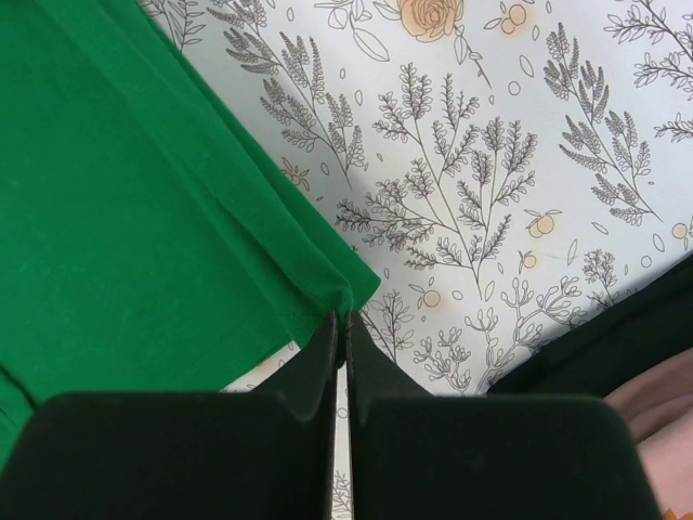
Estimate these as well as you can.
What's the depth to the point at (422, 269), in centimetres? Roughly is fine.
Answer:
22cm
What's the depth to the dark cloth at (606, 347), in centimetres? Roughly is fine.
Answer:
22cm
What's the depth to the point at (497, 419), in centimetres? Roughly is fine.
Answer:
3cm
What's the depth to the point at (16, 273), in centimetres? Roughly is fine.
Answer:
21cm
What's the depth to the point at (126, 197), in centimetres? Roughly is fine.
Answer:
20cm
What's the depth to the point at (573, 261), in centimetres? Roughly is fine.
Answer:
22cm
